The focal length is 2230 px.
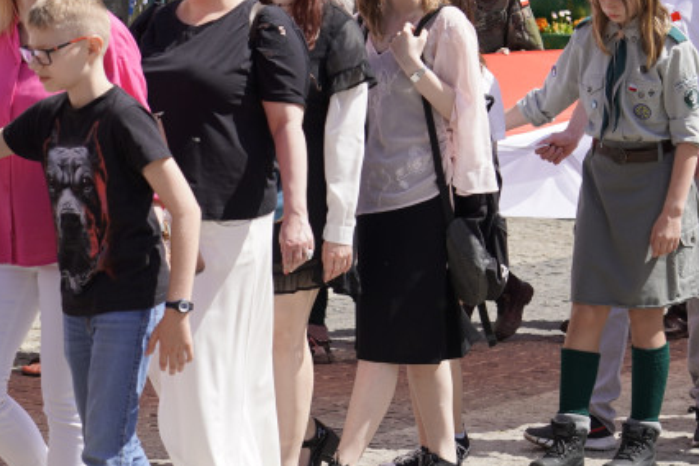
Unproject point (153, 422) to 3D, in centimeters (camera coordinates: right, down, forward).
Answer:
(-75, 72, 851)

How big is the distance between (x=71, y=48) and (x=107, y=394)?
892mm

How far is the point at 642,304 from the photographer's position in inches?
298

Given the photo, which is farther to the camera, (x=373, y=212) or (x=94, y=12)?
(x=373, y=212)

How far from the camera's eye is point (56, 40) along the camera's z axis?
5559mm

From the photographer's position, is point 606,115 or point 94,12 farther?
point 606,115

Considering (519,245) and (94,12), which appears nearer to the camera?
(94,12)

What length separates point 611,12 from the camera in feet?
24.8

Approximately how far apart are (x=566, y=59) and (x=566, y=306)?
3629mm

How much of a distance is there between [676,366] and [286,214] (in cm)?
382

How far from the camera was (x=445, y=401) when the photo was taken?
728cm

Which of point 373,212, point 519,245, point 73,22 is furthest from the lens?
point 519,245

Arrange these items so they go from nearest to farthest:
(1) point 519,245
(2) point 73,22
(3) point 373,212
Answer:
(2) point 73,22 → (3) point 373,212 → (1) point 519,245

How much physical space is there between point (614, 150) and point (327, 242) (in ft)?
4.52

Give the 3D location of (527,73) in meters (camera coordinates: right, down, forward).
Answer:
(0.80, -0.72, 10.13)

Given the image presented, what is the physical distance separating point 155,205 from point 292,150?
68 cm

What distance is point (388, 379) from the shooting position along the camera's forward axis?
717cm

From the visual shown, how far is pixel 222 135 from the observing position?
6.28 m

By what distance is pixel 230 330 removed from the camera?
20.6 feet

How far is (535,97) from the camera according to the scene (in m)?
7.93

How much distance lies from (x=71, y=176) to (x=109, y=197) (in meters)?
0.11

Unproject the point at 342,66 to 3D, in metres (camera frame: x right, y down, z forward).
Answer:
(-0.02, -0.50, 6.75)

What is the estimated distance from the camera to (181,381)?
6207 millimetres
